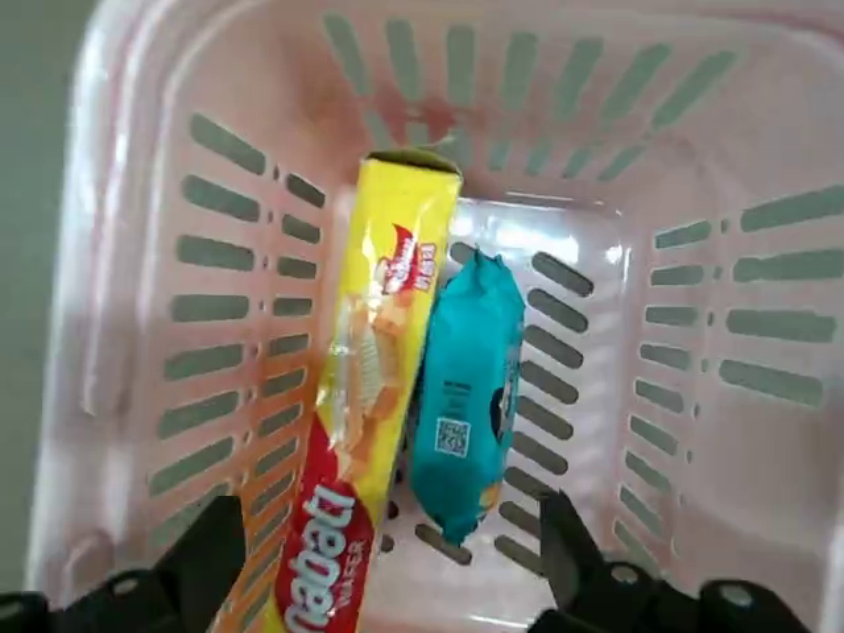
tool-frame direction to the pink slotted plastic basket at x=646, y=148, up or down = up
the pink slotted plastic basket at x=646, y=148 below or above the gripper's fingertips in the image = above
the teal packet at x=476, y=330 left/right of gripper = right
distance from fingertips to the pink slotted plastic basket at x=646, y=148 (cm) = 15.2
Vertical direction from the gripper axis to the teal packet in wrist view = up
